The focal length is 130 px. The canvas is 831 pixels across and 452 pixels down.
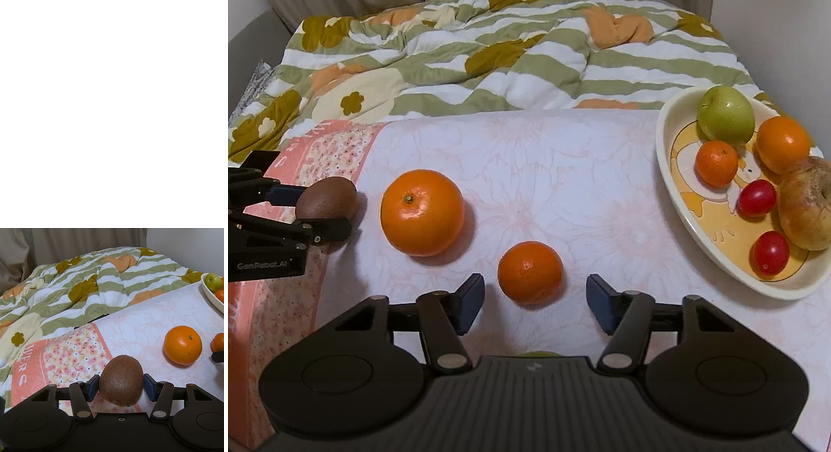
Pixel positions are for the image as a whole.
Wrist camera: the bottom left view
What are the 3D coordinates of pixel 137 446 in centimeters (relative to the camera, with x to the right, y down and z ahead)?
(0.9, 4.2, 3.8)

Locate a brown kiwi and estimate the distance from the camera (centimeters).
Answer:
[121, 379], 12.8 centimeters

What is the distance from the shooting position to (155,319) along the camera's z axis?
0.223 m

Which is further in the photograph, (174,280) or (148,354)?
(174,280)

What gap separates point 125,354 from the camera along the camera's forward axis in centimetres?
19.2

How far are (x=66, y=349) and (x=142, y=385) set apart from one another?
135mm

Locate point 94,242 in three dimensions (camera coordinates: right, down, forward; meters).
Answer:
(-0.190, -0.949, 0.989)

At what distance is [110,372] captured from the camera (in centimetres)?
13.6

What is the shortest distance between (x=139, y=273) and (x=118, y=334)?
1.997 ft

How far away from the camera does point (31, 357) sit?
21.2 cm

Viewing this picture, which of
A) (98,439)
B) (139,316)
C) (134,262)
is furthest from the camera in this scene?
(134,262)

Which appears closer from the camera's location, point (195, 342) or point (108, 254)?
point (195, 342)

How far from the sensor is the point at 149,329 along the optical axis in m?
0.212

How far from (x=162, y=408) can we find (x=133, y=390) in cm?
6.5

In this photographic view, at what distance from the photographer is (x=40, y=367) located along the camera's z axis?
0.190 m

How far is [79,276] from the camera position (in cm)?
67.4

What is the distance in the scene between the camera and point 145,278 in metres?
0.633

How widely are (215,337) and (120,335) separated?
16.5 cm
